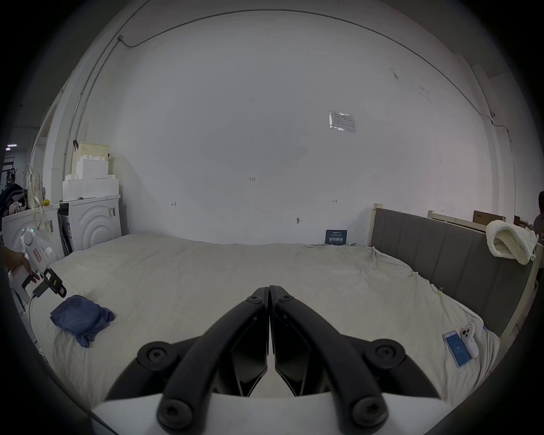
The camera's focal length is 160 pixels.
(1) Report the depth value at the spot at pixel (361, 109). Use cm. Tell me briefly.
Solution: The depth is 101.1 cm.
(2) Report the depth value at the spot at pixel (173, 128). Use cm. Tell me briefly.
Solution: The depth is 104.0 cm.
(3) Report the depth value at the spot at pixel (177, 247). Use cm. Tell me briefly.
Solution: The depth is 94.3 cm.
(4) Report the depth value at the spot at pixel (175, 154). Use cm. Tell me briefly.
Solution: The depth is 107.9 cm.
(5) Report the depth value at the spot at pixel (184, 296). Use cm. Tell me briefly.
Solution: The depth is 47.8 cm.
